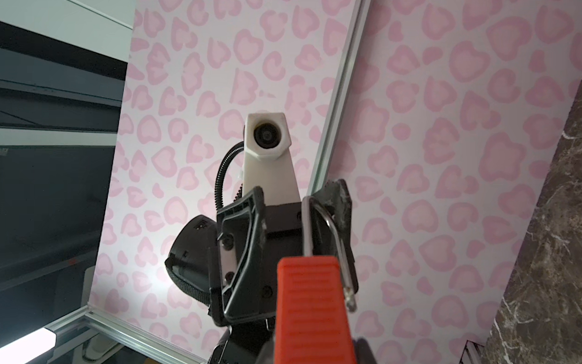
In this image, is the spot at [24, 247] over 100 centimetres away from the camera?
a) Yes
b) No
a) Yes
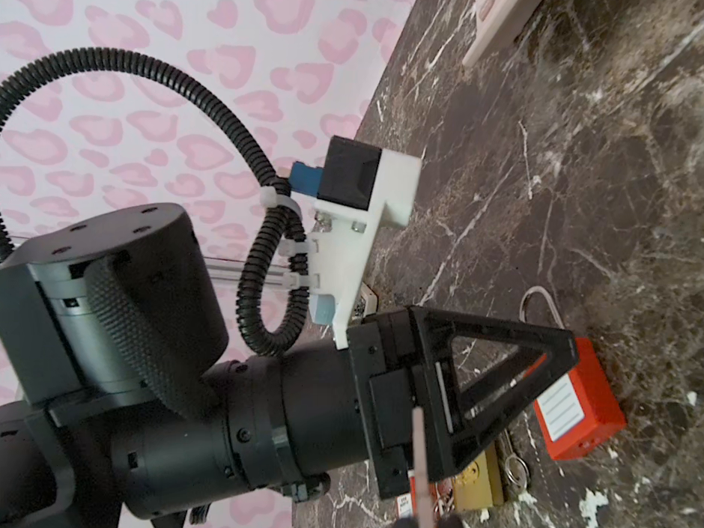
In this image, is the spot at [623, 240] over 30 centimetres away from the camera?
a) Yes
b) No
b) No
